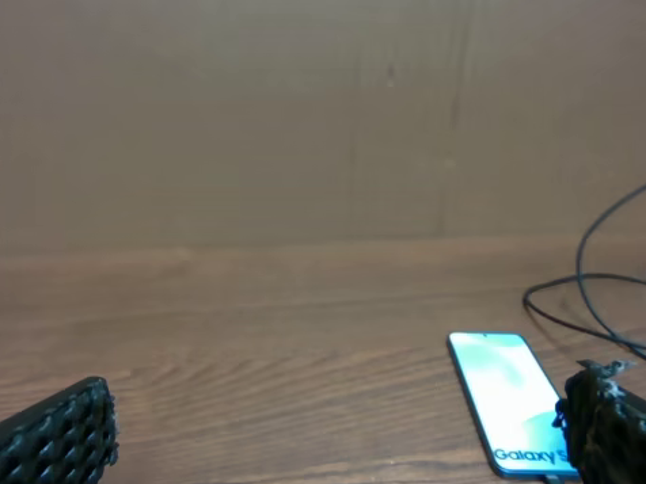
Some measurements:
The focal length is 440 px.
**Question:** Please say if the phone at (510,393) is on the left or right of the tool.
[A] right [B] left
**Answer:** [A] right

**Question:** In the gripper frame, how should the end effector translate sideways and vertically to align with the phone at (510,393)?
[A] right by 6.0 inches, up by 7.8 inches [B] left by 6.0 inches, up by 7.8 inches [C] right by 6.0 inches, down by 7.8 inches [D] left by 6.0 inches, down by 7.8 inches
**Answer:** [C] right by 6.0 inches, down by 7.8 inches

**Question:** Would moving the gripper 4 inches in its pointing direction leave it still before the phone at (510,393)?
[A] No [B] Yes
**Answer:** [B] Yes

